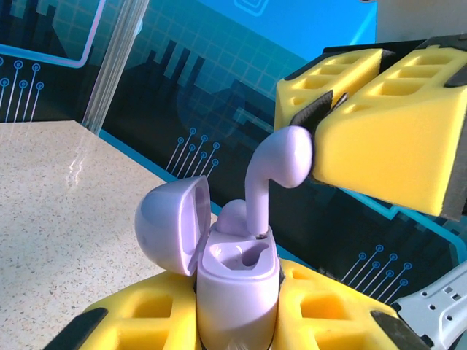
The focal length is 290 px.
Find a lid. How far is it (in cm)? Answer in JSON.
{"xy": [172, 219], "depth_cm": 6.5}
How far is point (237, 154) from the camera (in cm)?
71.8
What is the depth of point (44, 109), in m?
0.655
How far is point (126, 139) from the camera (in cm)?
80.3
